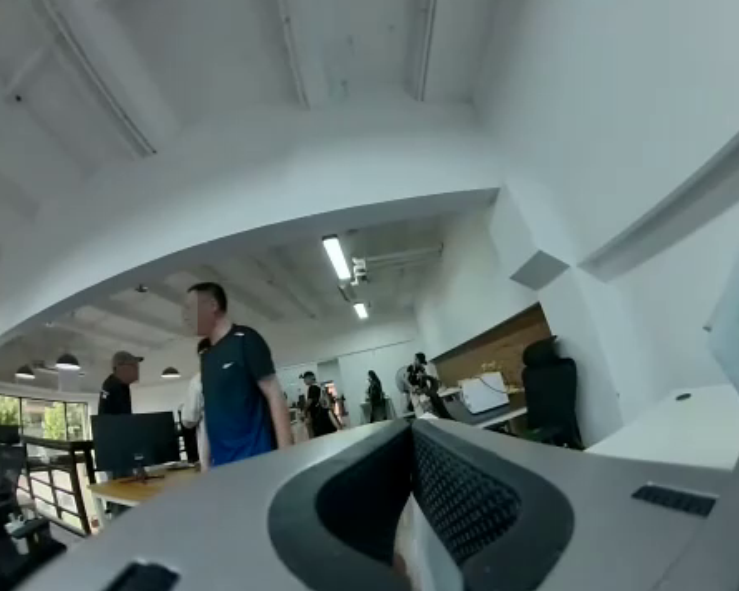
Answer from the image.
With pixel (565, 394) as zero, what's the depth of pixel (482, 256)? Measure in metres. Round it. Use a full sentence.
The range offset of pixel (482, 256) beyond pixel (565, 394) is 1.3 meters.
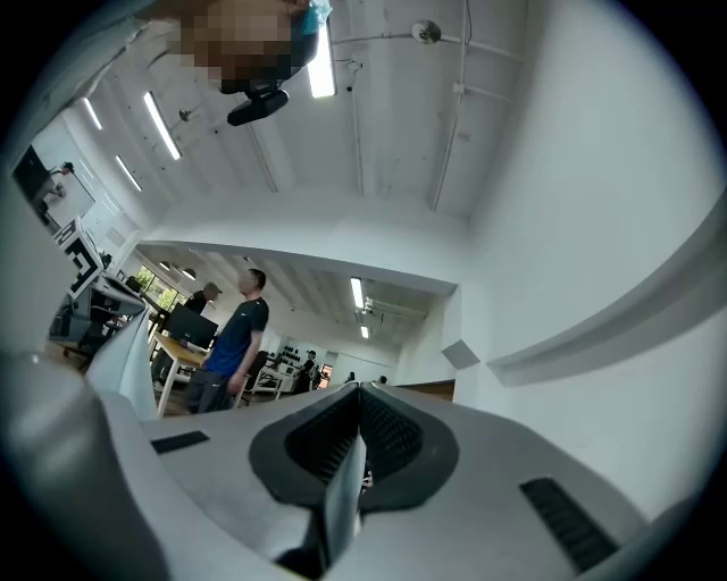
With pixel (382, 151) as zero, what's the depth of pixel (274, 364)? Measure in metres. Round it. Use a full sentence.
The range offset of pixel (274, 364) beyond pixel (382, 151) is 3.4 meters.
